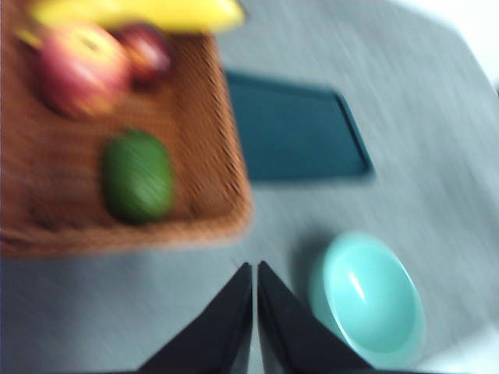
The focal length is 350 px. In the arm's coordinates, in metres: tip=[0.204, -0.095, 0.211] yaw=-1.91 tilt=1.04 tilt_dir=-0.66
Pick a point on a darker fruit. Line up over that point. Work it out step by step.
Darker fruit: pixel (148, 49)
Spot straight below the gripper: (137, 358)
Offset right in the image ≈ -0.051 m (as if seen from straight overhead; perspective puts the point's pixel right of the landing spot)
Offset up in the image ≈ 0.238 m
Image right, in the arm's axes = (cos(yaw), sin(yaw)) = (cos(-1.91), sin(-1.91)) = (-0.333, -0.943)
Image up, in the arm's axes = (-sin(yaw), cos(yaw)) = (0.943, -0.333)
Move = offset right · image right + offset up · image up = -0.051 · (-0.333, -0.943) + 0.238 · (0.943, -0.333) = (0.241, -0.031) m
New position = tip + move = (0.204, -0.095) + (0.241, -0.031) = (0.445, -0.126) m
Distance to move = √(0.241² + (-0.031)²) = 0.243 m
Lined up already (within 0.02 m)? 0.243 ≥ 0.02, so no
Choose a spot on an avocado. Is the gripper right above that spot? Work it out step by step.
Avocado: pixel (138, 177)
Spot straight below the gripper: (137, 358)
Offset right in the image ≈ -0.034 m
Offset up in the image ≈ 0.110 m
Image right, in the arm's axes = (cos(yaw), sin(yaw)) = (cos(-1.91), sin(-1.91)) = (-0.333, -0.943)
Image up, in the arm's axes = (-sin(yaw), cos(yaw)) = (0.943, -0.333)
Move = offset right · image right + offset up · image up = -0.034 · (-0.333, -0.943) + 0.110 · (0.943, -0.333) = (0.115, -0.005) m
New position = tip + move = (0.204, -0.095) + (0.115, -0.005) = (0.319, -0.100) m
Distance to move = √(0.115² + (-0.005)²) = 0.115 m
Lined up (within 0.02 m)? 0.115 ≥ 0.02, so no
